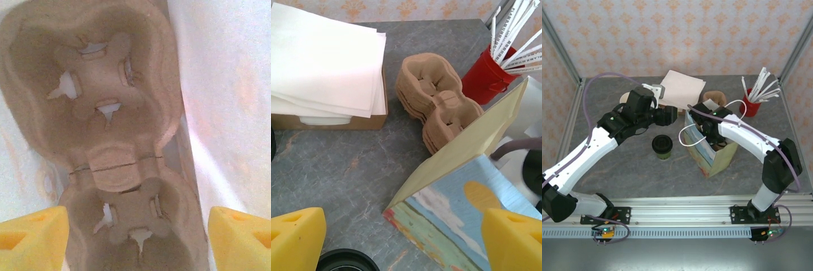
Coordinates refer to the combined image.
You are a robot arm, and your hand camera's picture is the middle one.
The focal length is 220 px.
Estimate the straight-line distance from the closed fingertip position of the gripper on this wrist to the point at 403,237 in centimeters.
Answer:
29.8

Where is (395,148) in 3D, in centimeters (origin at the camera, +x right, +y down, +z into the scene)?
(-2.1, 2.5, 42.7)

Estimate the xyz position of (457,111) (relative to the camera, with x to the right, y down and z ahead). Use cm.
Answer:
(9.3, -4.4, 41.0)

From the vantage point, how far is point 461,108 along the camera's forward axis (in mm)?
412

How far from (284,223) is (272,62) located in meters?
0.36

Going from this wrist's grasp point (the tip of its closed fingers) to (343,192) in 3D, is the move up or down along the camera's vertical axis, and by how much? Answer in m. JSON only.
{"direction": "down", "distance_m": 0.058}

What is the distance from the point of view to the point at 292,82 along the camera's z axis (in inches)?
13.73

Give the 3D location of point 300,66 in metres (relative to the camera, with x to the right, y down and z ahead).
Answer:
(-0.179, -0.116, 0.366)

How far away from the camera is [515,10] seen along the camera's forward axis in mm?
462

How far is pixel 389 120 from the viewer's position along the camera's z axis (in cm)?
45.1

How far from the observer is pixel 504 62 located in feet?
1.65

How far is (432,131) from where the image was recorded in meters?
0.38

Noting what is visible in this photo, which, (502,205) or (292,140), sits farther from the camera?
(292,140)

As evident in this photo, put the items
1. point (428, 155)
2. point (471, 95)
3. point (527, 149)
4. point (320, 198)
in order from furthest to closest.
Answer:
point (471, 95) → point (428, 155) → point (320, 198) → point (527, 149)

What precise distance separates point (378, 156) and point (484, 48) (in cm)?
49.1

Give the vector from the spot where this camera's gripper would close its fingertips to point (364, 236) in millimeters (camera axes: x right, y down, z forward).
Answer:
(-64, 123, 249)

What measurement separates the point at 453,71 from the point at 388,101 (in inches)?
5.72

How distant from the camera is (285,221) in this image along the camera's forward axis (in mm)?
76

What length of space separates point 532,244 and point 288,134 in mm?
390

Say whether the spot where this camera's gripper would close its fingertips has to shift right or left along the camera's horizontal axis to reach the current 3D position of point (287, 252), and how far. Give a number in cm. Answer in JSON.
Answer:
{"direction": "left", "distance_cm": 3.4}

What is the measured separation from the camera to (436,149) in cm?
38.4

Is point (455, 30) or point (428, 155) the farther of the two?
point (455, 30)

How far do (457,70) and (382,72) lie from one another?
241 millimetres

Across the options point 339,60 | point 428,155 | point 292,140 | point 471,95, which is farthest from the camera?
point 471,95

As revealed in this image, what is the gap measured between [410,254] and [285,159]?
9.95 inches

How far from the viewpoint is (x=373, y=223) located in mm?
356

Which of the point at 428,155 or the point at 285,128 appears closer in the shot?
the point at 285,128
